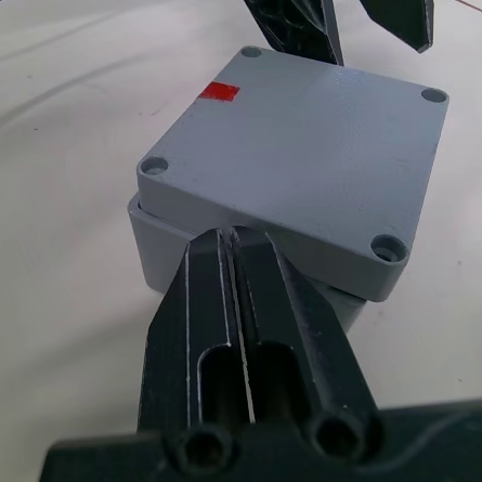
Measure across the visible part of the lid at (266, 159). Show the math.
Actual size ≈ 6.8 cm
Edges: (165, 134), (422, 199)
Apparent size = √((422 - 165)² + (199 - 134)²) = 265 px
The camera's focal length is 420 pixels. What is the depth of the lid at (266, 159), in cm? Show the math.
Distance from the camera = focal length × actual size / apparent size = 420 × 6.8 / 265 = 10.8 cm
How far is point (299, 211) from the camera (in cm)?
9.8
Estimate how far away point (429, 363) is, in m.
0.130
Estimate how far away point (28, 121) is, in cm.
20.5
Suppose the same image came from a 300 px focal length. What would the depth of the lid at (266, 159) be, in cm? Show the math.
Distance from the camera = focal length × actual size / apparent size = 300 × 6.8 / 265 = 7.7 cm
